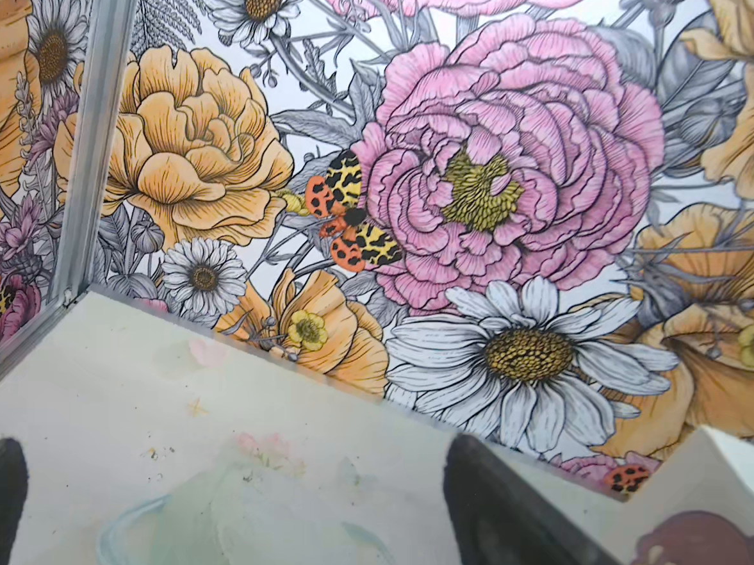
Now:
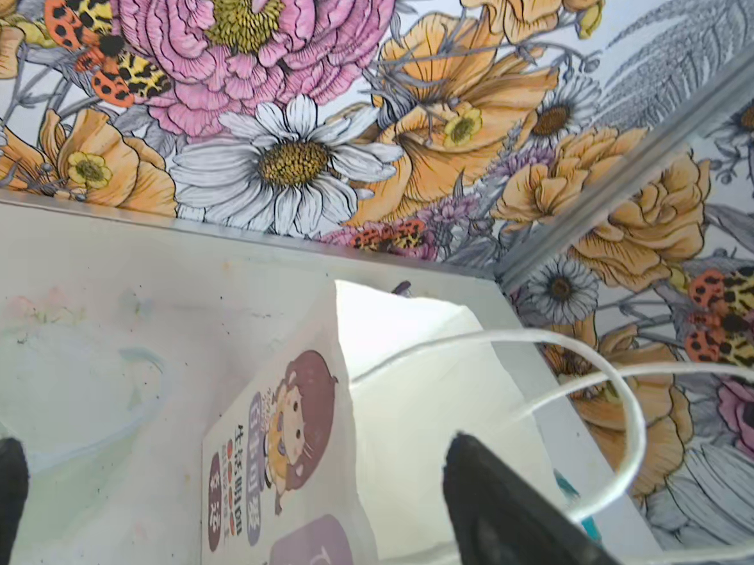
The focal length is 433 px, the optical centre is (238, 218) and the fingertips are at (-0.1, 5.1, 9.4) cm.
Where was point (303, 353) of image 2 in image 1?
[669, 518]
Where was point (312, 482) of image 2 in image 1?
out of view
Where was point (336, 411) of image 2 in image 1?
out of view
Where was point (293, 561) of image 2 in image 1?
out of view
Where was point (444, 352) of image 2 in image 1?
out of view
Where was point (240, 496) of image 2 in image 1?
out of view
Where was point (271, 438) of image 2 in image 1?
out of view
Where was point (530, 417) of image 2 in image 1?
out of view
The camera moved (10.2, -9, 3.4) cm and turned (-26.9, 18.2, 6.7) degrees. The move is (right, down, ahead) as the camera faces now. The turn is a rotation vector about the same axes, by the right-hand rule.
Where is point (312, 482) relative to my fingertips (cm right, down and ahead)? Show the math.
In image 1: out of view, so can't triangulate
Depth by eye ≈ 22.9 cm
Right of the camera ≈ 4.0 cm
Down from the camera ≈ 13.1 cm
Offset = (right, down, depth) - fingertips = (4.0, 13.1, 22.9) - (-0.1, 5.1, 9.4) = (4.1, 8.0, 13.5) cm
Between the fingers? no
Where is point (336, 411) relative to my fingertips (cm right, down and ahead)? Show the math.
In image 1: out of view, so can't triangulate
Depth by eye ≈ 22.6 cm
Right of the camera ≈ 5.1 cm
Down from the camera ≈ 9.4 cm
Offset = (right, down, depth) - fingertips = (5.1, 9.4, 22.6) - (-0.1, 5.1, 9.4) = (5.2, 4.3, 13.2) cm
Between the fingers? no
